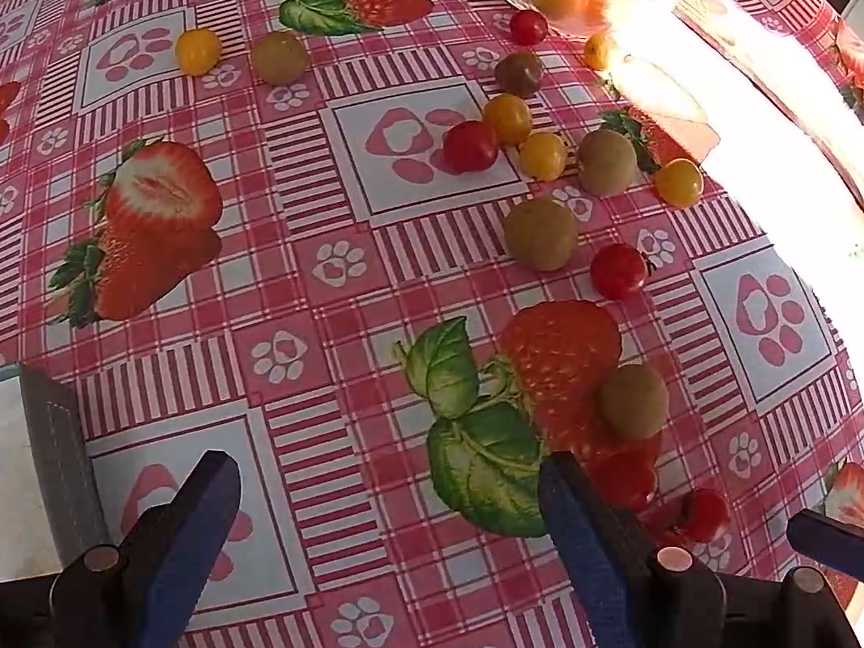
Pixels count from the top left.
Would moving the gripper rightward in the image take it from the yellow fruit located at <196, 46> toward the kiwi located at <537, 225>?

yes

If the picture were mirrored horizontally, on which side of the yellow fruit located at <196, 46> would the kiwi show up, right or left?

left

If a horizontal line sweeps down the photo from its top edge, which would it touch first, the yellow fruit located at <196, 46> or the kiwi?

the yellow fruit

